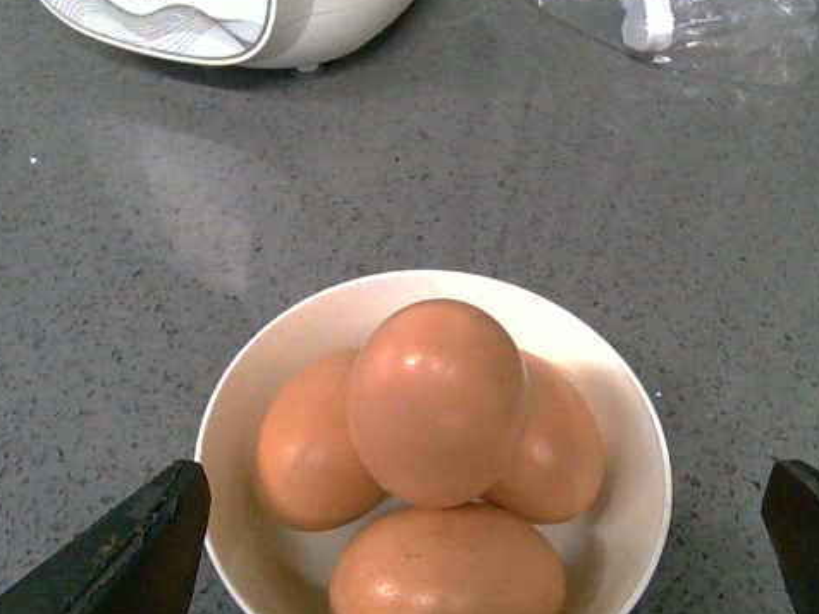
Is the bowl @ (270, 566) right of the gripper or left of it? left
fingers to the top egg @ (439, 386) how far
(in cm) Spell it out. four centimetres
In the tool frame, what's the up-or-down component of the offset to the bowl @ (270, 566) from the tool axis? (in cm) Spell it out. seven centimetres down
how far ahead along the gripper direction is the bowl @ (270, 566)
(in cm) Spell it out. four centimetres
